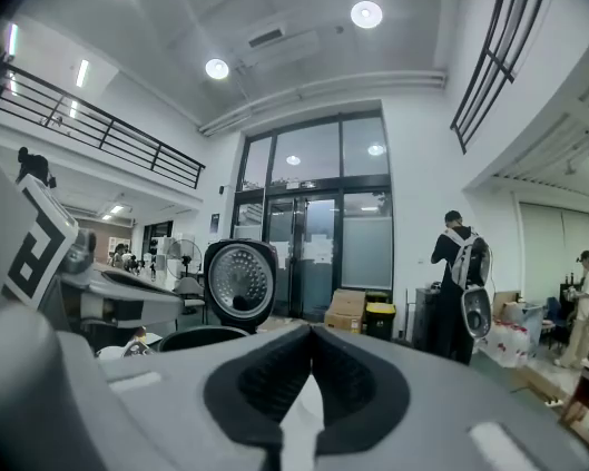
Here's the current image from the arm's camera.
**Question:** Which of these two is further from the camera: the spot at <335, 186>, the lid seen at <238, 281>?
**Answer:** the spot at <335, 186>

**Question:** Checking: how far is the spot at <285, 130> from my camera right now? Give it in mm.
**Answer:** 3844 millimeters

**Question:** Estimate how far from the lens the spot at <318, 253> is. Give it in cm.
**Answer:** 303.1 centimeters

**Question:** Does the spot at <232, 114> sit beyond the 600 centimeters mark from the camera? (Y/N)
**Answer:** N

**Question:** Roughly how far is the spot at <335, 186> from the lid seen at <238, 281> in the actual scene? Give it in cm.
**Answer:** 289.8 centimeters

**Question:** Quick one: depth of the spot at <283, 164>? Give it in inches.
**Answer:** 144.9 inches

